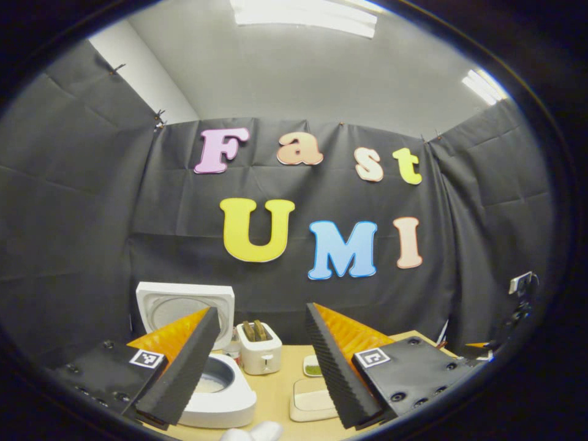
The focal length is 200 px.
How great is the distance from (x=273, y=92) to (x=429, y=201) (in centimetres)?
221.5

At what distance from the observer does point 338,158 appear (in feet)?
3.49

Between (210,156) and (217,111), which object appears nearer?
(210,156)

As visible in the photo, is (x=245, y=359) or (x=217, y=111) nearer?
(x=245, y=359)

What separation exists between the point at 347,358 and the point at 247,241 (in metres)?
0.88

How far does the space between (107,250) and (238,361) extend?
0.83 metres

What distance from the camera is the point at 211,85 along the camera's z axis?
1746 millimetres

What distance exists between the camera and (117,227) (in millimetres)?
699

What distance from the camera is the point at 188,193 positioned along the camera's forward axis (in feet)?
3.02

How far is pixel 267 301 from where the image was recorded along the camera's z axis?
876 mm

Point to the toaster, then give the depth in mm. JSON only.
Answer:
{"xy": [259, 349], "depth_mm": 508}

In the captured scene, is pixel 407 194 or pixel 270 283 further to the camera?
pixel 407 194

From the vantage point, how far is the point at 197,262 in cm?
86.0

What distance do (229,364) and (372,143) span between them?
1457mm

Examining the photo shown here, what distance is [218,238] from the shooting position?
900 mm

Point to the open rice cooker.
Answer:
(222,392)

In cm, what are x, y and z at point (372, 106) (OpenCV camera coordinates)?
(112.1, -169.7, 205.0)

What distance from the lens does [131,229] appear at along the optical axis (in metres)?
0.81

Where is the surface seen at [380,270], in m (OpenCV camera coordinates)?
(0.478, 0.299, 0.956)
